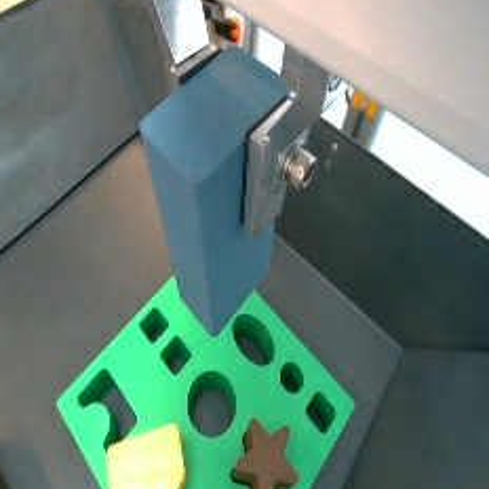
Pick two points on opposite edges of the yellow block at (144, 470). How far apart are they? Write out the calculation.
Actual size ≈ 6.5 cm
Edges: (108, 470), (184, 470)
Size in pixels = 184 − 108 = 76 px
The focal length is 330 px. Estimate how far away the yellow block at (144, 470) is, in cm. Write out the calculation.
Depth = focal length × actual size / size in pixels = 330 × 6.5 / 76 = 28.2 cm
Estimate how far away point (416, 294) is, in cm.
39.2
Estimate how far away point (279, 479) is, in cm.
27.8
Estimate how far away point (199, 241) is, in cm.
13.3
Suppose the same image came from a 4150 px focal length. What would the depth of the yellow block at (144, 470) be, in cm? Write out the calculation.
Depth = focal length × actual size / size in pixels = 4150 × 6.5 / 76 = 354.9 cm
